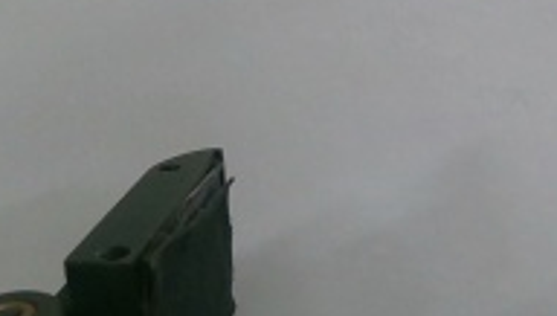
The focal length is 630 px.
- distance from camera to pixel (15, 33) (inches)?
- 6 in
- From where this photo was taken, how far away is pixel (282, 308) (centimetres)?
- 12 cm
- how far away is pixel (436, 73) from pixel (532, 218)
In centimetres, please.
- 4 cm
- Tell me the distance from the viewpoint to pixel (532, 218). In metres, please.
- 0.13 m
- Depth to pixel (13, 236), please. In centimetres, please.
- 12 cm
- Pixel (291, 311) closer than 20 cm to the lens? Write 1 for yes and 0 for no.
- 1
